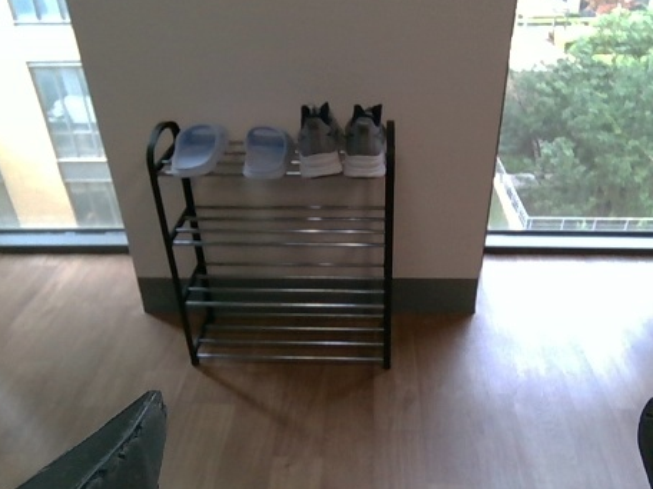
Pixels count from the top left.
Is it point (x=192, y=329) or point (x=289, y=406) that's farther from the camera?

point (x=192, y=329)

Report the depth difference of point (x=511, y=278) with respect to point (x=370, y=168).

0.37m

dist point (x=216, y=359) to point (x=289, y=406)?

0.24m

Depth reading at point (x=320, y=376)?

1.26m

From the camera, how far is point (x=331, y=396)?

1.21m

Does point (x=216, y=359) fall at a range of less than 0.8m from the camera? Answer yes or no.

no

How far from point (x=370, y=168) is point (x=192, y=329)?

0.60m

